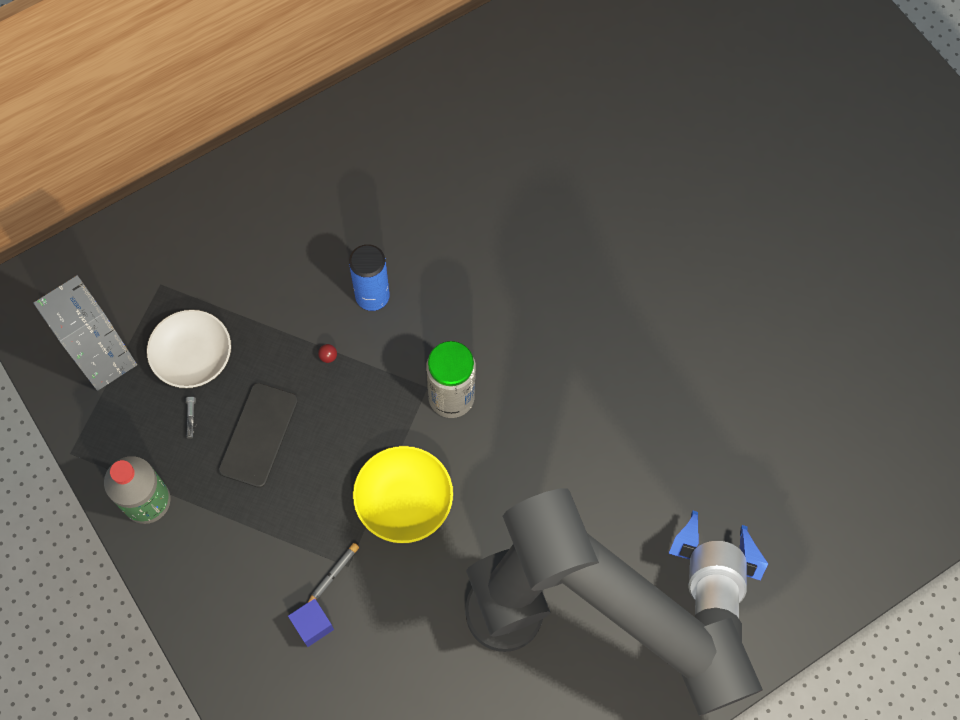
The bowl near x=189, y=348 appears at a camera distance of 203 cm.
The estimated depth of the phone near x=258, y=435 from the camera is 198 cm.
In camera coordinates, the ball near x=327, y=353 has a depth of 201 cm.
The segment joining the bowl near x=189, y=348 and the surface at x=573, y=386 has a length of 59 cm.
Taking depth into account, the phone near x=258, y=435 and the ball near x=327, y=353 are 16 cm apart.
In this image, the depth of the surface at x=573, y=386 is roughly 203 cm.
